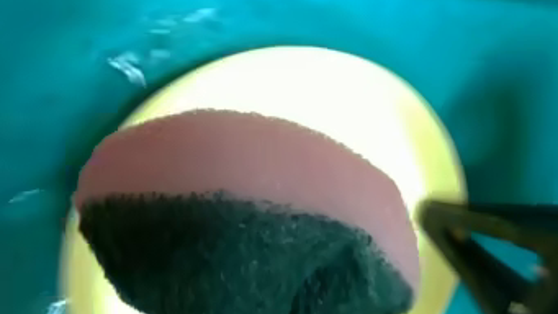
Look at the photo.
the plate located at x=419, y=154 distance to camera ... 26.3 cm
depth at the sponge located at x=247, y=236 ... 6.5 cm
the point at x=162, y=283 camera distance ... 6.6 cm
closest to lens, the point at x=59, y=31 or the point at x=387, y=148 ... The point at x=59, y=31
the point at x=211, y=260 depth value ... 6.5 cm
